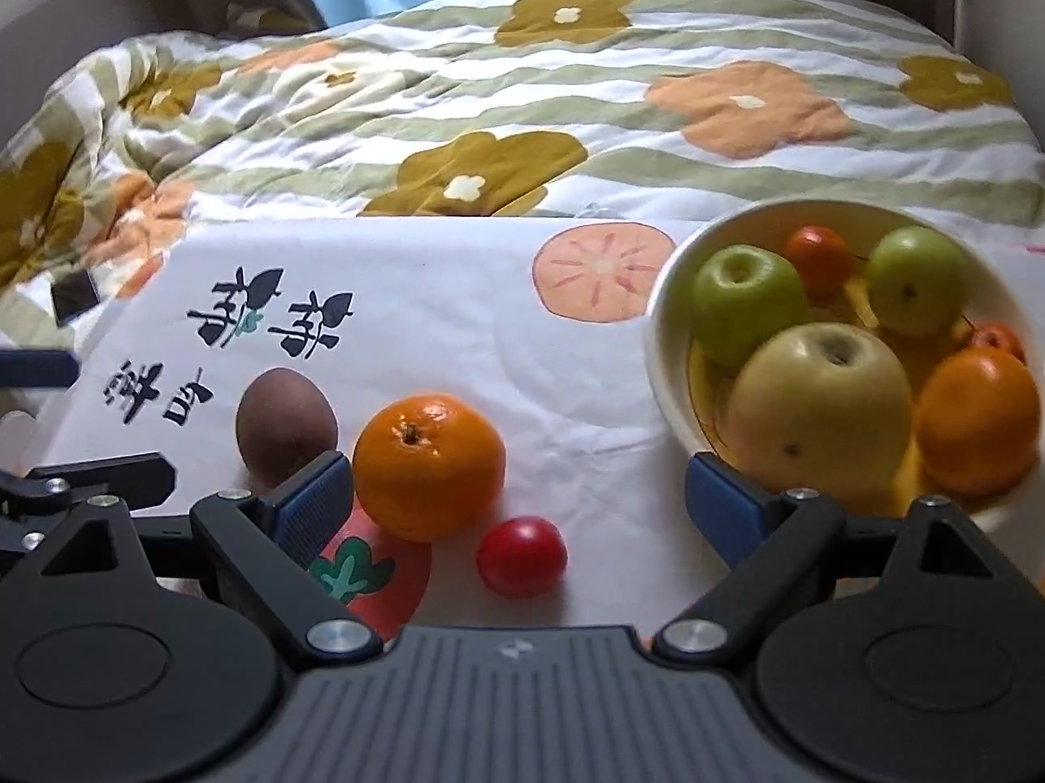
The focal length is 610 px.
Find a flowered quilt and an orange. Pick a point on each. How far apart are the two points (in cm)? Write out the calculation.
Flowered quilt: pixel (603, 101), depth: about 81.1 cm
Orange: pixel (427, 457), depth: about 21.4 cm
Difference in the image plane: about 38.7 cm
Depth difference = 81.1 - 21.4 = 59.7 cm
Total distance = sqrt(difference in the image plane^2 + depth difference^2) = sqrt(38.7^2 + 59.7^2) = 71.1 cm
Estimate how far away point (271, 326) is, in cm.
34.5
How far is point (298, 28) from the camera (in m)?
1.483
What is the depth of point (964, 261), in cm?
24.7
